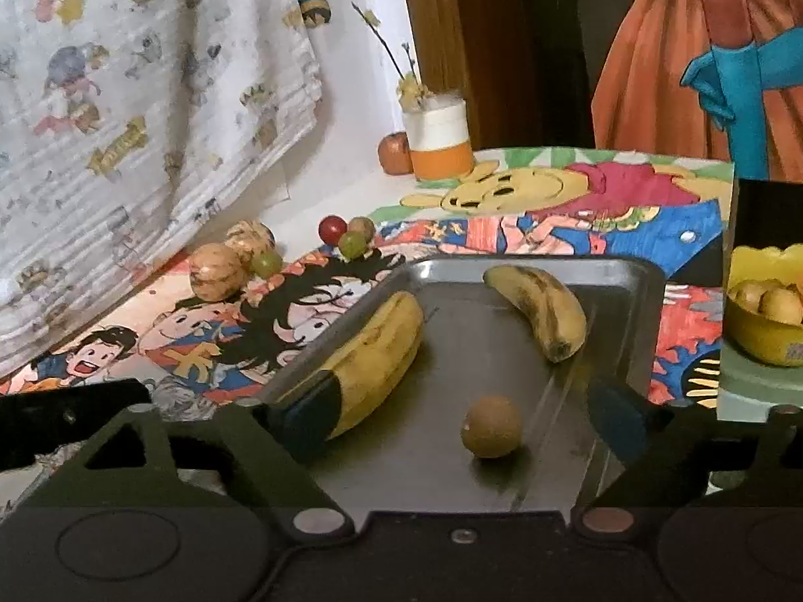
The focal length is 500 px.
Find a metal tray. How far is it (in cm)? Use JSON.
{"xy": [644, 314], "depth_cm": 26.8}
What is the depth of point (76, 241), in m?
0.354
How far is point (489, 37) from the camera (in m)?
0.699
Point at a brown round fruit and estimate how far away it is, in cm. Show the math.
Pixel: (492, 426)
Opposite edges: (462, 427), (523, 427)
Size in the image = 523 - 462 = 61 px
Real size ~ 2.7 cm
Depth = focal length * real size / size in the image = 500 * 2.7 / 61 = 22.1 cm
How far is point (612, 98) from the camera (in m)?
0.790
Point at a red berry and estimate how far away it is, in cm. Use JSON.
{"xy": [332, 228], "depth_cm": 48.8}
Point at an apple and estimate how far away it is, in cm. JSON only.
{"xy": [395, 153], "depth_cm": 68.1}
